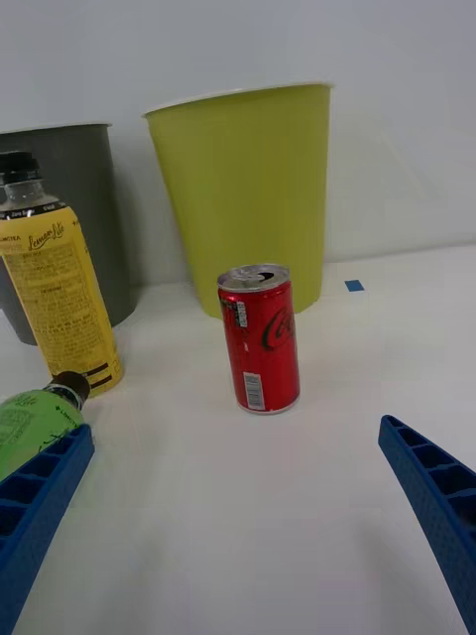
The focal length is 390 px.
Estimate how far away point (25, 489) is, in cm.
11.4
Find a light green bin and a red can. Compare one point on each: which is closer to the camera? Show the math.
Light green bin: at (248, 190), depth ≈ 37.2 cm
Red can: at (260, 337), depth ≈ 26.3 cm
Depths: 26.3 < 37.2
Closer to the camera: red can
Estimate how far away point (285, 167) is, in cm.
36.7
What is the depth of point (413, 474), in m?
0.117
